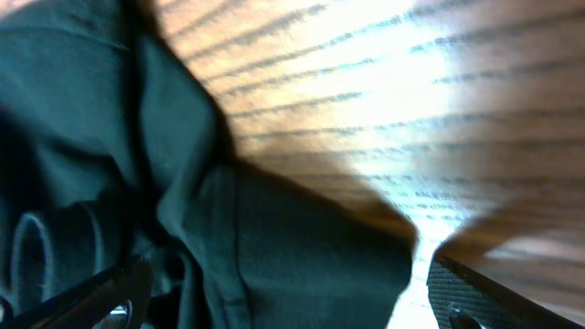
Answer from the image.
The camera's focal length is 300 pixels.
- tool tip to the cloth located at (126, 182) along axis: 4.1 cm
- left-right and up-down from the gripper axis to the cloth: left 7.1 cm, then up 1.0 cm
